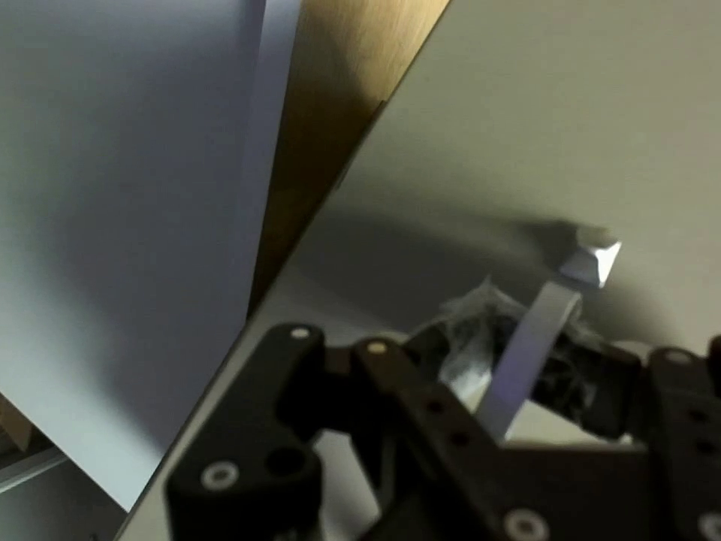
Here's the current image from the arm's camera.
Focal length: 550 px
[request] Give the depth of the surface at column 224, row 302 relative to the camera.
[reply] approx. 0.418 m
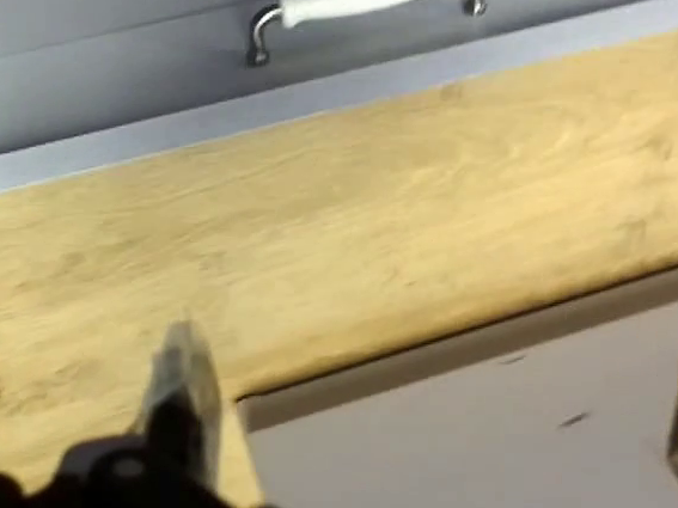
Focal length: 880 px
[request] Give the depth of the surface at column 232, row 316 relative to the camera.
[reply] approx. 0.466 m
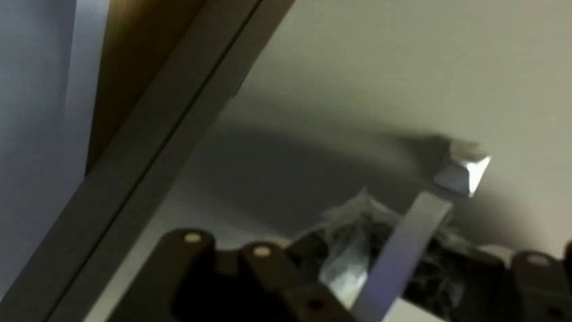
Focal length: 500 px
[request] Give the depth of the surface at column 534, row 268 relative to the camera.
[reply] approx. 0.119 m
